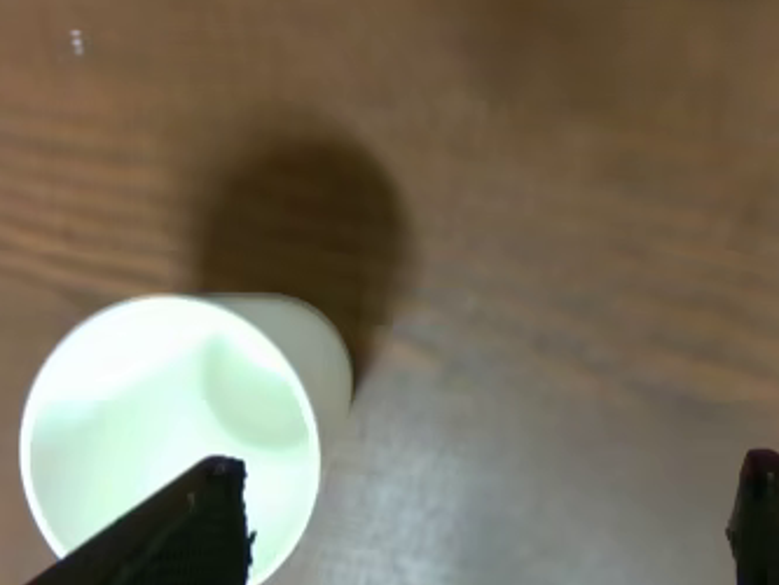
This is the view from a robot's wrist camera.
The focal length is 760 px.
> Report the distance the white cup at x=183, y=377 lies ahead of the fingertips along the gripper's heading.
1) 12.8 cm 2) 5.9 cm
1
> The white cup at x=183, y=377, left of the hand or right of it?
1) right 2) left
2
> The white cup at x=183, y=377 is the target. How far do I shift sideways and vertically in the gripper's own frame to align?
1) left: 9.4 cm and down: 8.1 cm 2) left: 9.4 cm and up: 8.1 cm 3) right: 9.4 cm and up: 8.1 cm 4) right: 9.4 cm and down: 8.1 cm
1
